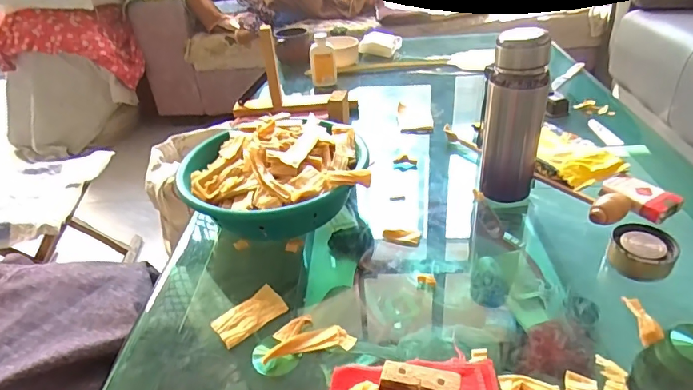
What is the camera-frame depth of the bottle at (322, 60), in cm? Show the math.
Edges: (320, 32), (325, 88)
True size across the line of sight ≈ 13.0 cm
Apparent size = √((325 − 320)² + (88 − 32)²) = 56 px
Focal length ≈ 460 px
Distance = focal length × true size / apparent size = 460 × 13.0 / 56 = 106.8 cm
